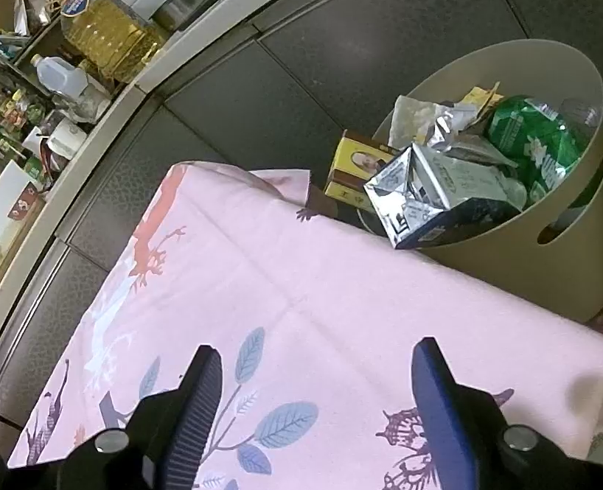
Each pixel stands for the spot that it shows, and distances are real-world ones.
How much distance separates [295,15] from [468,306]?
1.681 ft

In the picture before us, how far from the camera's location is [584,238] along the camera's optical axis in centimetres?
26.3

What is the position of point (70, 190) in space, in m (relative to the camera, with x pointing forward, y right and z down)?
(0.818, -0.466, -0.109)

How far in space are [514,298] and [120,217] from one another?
849 mm

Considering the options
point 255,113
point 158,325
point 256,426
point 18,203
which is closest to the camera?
point 256,426

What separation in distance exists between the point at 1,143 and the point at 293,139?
967mm

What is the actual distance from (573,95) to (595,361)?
0.743 ft

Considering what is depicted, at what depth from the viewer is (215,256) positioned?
40.3cm

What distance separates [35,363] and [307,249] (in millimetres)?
737

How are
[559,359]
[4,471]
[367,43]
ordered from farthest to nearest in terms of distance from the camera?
[367,43], [559,359], [4,471]

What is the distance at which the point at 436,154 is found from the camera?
0.24 meters

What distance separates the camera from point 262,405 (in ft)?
0.88

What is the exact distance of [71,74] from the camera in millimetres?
1066

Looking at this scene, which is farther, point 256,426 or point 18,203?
point 18,203

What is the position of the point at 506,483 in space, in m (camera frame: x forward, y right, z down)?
(0.068, 0.037, 0.044)

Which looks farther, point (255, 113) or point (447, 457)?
point (255, 113)

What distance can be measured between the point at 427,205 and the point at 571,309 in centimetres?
18.8

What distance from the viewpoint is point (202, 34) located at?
0.68 metres

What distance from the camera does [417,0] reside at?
18.06 inches

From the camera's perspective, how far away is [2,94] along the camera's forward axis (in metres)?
1.16

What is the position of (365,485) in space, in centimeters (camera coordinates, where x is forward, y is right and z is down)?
(19.4, 3.0, 11.7)

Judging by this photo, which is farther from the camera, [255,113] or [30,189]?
[30,189]

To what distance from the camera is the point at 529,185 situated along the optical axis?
0.923 feet
